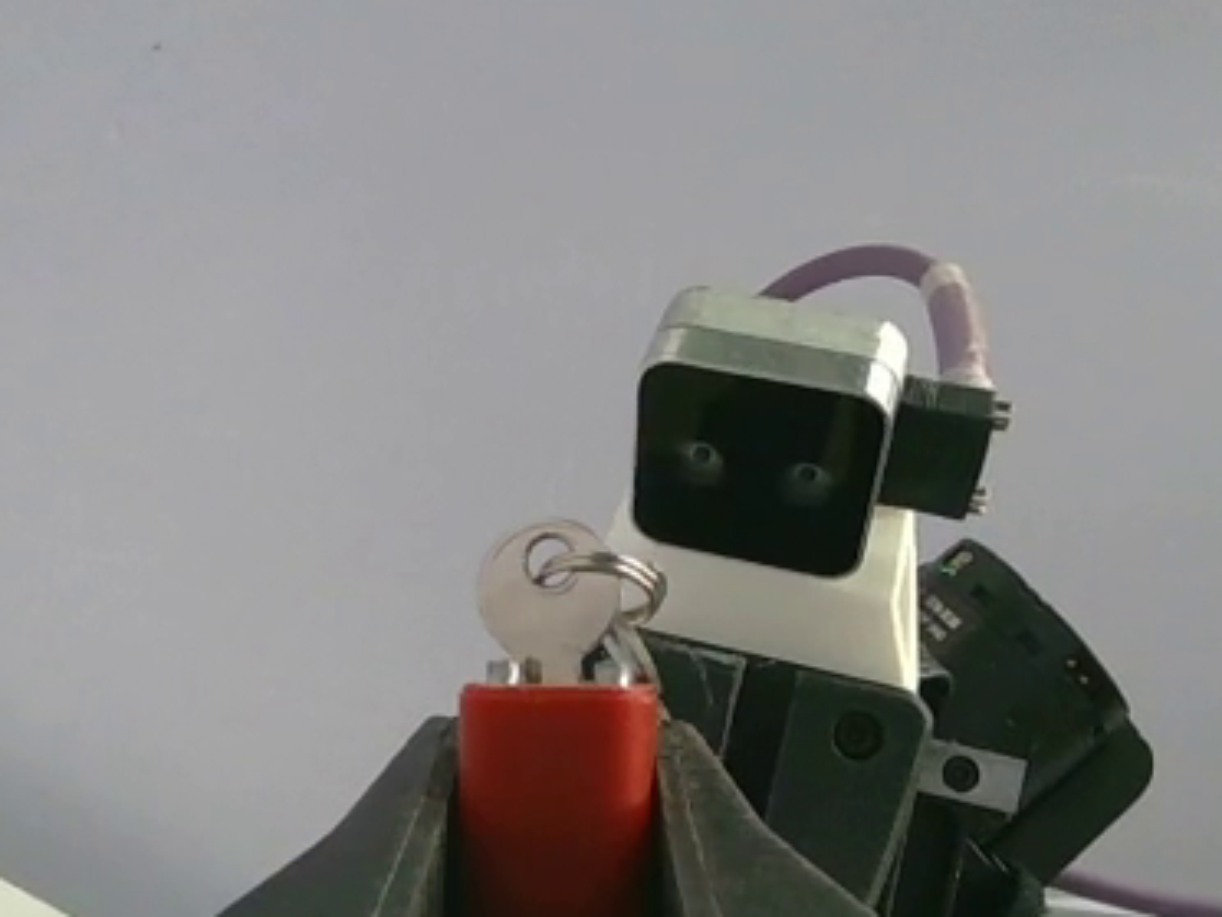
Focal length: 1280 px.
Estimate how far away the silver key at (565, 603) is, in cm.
12.1
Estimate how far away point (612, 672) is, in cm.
12.2
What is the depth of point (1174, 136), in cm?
59.9
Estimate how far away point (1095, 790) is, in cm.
28.9
